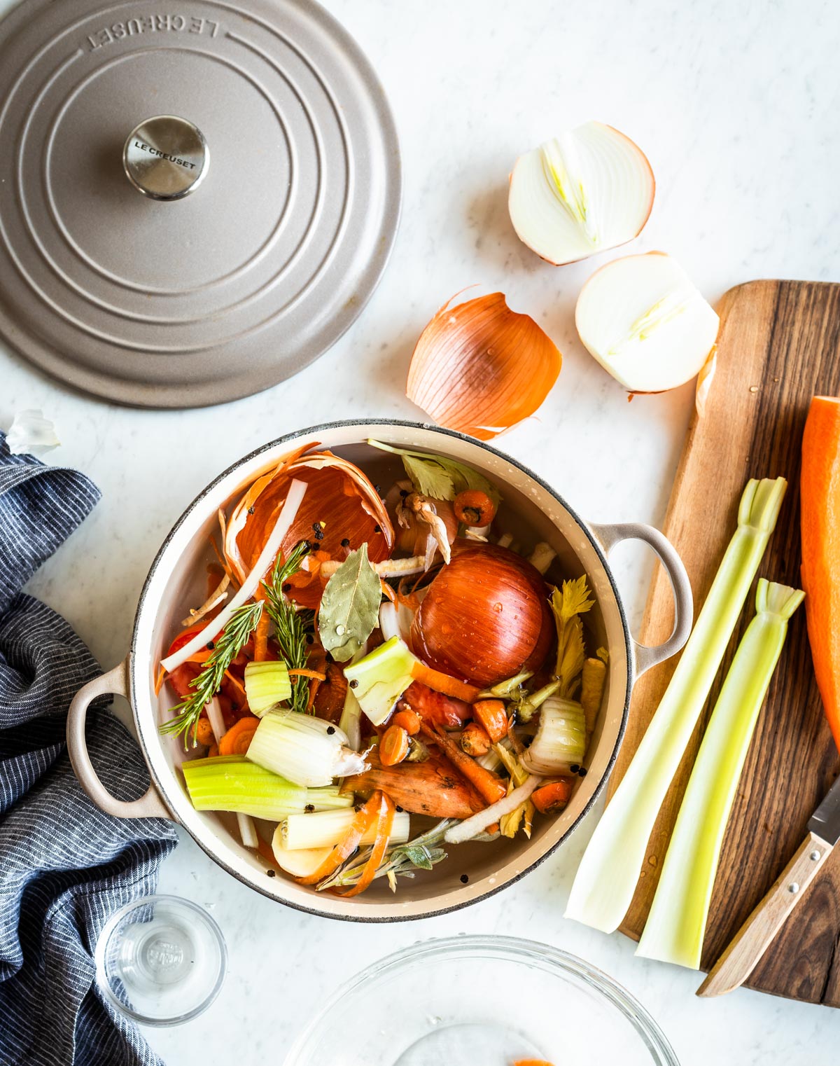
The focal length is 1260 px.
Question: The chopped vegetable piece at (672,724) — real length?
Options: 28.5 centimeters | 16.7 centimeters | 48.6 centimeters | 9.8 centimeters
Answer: 28.5 centimeters

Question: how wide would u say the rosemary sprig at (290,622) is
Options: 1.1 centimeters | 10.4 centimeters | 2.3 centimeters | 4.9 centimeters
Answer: 2.3 centimeters

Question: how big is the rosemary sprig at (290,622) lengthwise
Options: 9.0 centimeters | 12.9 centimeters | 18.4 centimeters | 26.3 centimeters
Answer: 9.0 centimeters

